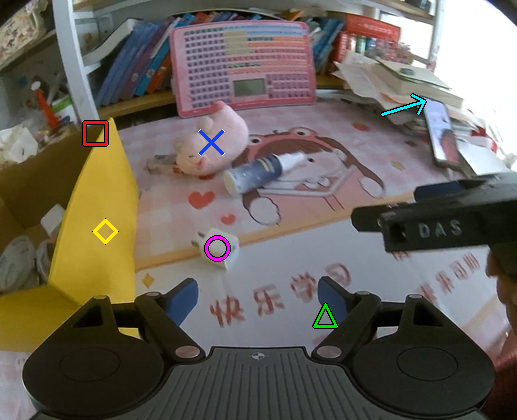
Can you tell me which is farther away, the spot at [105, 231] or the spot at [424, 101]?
the spot at [424, 101]
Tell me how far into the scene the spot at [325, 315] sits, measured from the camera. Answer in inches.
~8 in
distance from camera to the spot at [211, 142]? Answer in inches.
~11 in
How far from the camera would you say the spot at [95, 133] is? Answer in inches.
~9 in
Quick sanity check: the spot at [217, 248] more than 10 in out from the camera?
no
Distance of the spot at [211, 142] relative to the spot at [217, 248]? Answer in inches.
~6 in
